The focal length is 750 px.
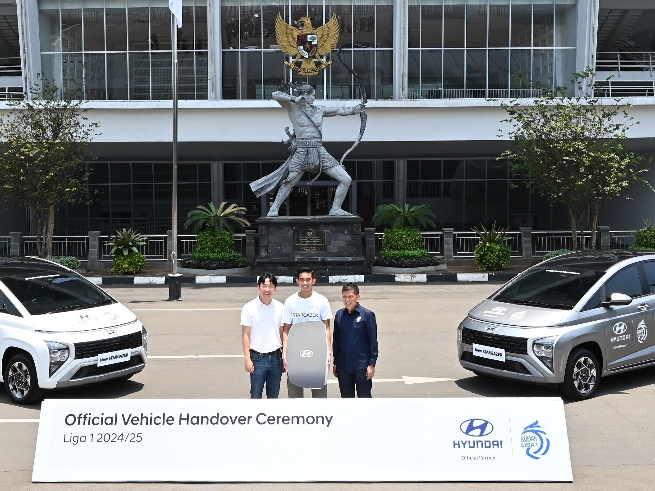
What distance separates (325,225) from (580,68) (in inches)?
538

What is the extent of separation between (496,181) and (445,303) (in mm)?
21865

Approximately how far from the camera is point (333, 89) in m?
30.8

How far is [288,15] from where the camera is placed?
3026cm

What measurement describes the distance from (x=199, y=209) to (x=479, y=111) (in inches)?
436

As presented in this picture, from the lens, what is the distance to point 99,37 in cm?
3068

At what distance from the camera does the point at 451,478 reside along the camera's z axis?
20.9 ft

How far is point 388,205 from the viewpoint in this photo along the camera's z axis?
25.6 metres

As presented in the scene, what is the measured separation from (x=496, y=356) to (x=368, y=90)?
75.2 ft

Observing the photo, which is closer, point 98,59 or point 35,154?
point 35,154

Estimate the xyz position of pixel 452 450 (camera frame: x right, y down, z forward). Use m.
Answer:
(1.05, 1.72, 6.37)

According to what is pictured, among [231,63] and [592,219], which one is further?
[231,63]

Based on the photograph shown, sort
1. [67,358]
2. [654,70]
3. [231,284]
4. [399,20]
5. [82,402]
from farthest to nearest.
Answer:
[654,70]
[399,20]
[231,284]
[67,358]
[82,402]

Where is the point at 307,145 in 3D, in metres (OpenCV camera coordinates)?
(-0.61, -3.05, 22.87)

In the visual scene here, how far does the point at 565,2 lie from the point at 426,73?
615 centimetres

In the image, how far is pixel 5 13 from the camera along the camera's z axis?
110 feet

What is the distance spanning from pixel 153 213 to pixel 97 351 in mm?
30543

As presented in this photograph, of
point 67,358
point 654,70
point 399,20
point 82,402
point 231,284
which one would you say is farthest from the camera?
point 654,70

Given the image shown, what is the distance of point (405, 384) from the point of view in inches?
395

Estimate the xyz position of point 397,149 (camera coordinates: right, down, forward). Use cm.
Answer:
(301, -413, 3246)

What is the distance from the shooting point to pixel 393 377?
10.4 m

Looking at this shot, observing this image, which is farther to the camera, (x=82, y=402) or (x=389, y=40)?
(x=389, y=40)

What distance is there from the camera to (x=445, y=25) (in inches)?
1201
